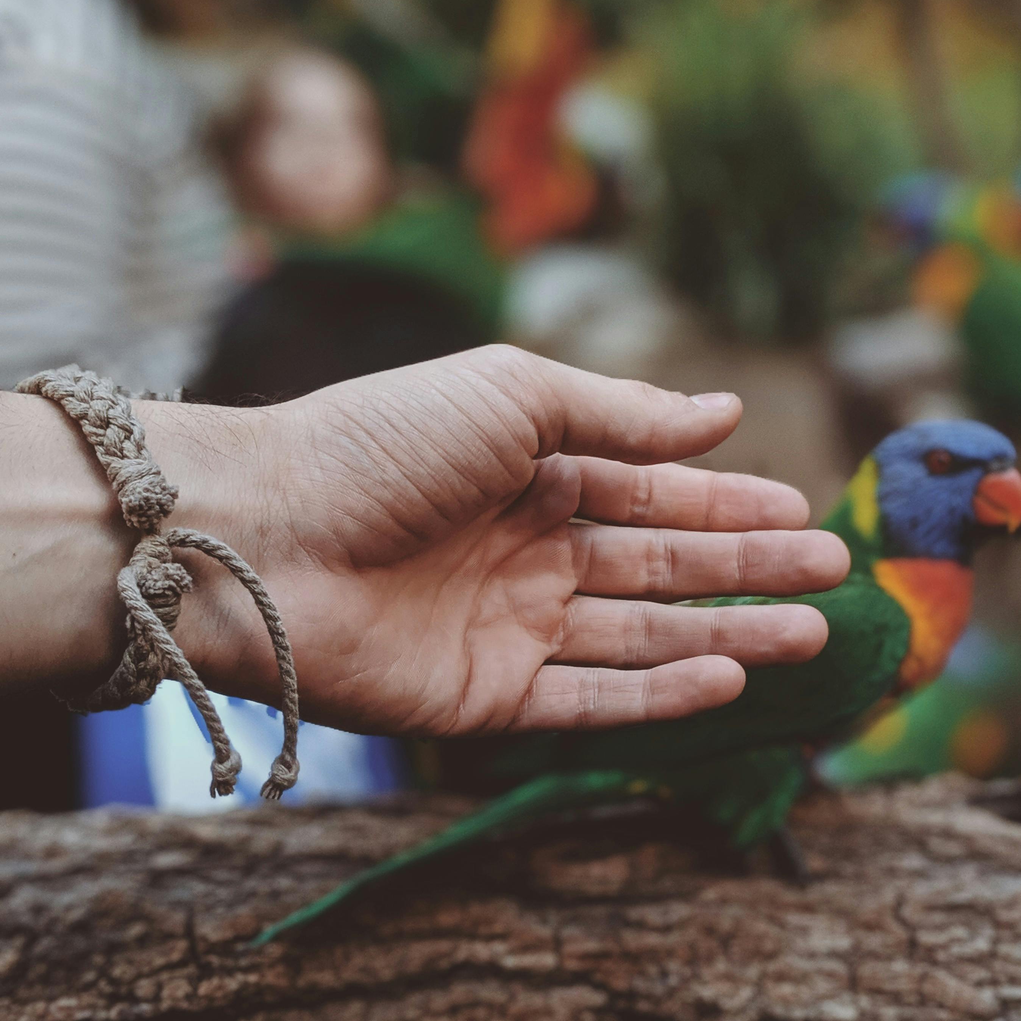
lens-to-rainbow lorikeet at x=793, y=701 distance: 32 centimeters
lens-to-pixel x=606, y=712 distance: 31 centimeters
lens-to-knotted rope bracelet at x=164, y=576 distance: 27 centimeters
